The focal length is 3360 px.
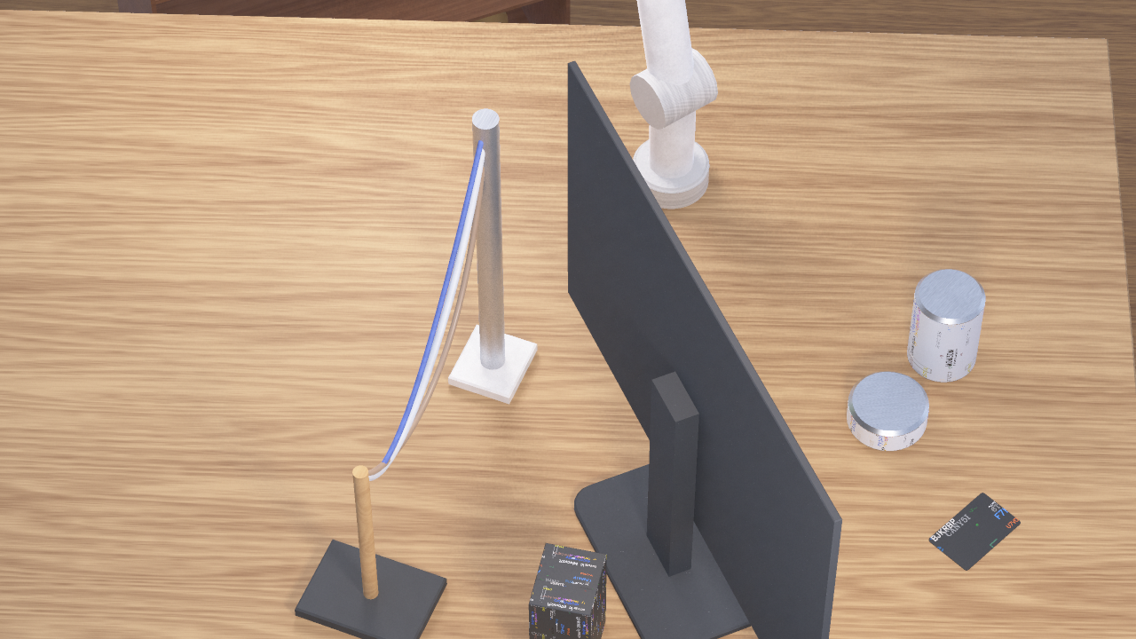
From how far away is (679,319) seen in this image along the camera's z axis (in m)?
3.186

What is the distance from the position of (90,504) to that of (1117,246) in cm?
115.3

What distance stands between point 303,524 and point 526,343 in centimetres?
31.9

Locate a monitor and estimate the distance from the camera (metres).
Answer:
(704, 416), 3.213 metres

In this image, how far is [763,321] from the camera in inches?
143.33

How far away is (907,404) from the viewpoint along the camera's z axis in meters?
3.530

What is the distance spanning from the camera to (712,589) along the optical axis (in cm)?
341.9

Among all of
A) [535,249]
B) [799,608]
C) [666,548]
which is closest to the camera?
[799,608]

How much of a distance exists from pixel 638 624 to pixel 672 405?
282 millimetres

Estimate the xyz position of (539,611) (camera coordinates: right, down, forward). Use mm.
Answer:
(-28, 284, 3281)

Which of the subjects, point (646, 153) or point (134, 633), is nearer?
point (134, 633)

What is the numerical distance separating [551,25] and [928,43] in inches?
17.20

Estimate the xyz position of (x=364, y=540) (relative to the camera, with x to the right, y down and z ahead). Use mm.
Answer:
(-201, 219, 3322)

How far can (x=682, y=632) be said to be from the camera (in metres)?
3.388

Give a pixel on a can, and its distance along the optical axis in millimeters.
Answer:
[887, 411], 3524 millimeters

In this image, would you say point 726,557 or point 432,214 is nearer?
point 726,557

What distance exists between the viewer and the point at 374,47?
3883 mm

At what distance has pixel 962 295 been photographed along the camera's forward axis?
3.523 m

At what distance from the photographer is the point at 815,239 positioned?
12.173ft
